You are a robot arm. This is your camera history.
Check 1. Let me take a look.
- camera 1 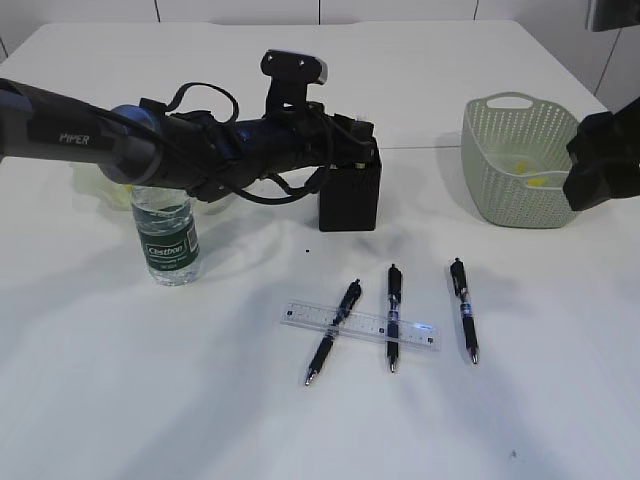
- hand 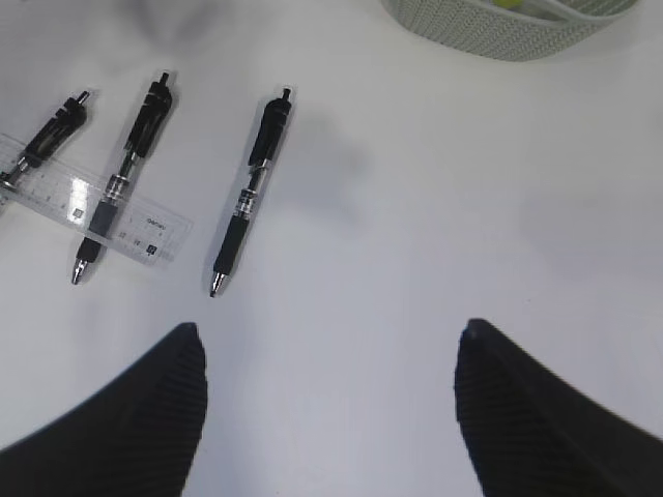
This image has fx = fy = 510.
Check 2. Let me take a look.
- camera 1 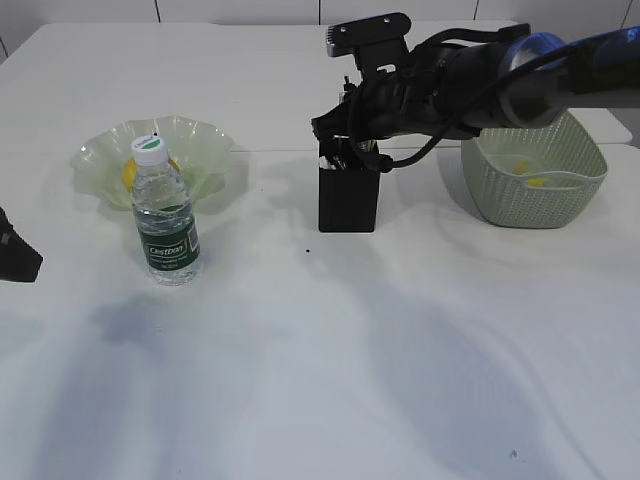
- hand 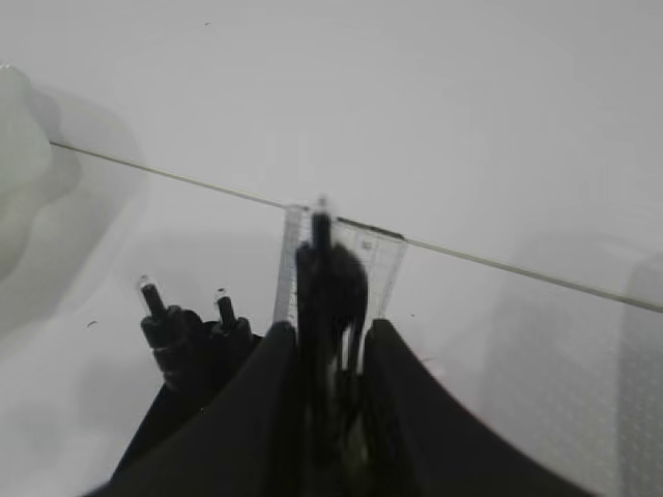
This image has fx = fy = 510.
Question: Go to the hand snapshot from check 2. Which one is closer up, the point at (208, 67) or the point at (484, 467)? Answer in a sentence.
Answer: Of the point at (208, 67) and the point at (484, 467), nearest the camera position is the point at (484, 467).

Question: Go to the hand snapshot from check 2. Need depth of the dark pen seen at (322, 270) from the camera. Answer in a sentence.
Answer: As far as I can tell, the dark pen seen at (322, 270) is 10.9 cm from the camera.

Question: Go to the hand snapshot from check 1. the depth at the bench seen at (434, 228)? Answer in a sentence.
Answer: The depth at the bench seen at (434, 228) is 35.1 cm.

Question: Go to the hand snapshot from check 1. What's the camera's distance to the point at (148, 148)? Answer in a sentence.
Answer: The point at (148, 148) appears at a camera distance of 33.6 cm.

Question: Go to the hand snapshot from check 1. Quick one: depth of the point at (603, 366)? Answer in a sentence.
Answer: The range from the camera to the point at (603, 366) is 35.1 cm.

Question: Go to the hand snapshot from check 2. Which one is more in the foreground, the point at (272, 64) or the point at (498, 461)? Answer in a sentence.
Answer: Of the point at (498, 461) and the point at (272, 64), the one nearer the lens is the point at (498, 461).

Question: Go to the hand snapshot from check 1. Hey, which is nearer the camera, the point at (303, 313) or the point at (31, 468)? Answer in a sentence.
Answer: The point at (303, 313) and the point at (31, 468) differ in depth, and the closer of them is the point at (31, 468).

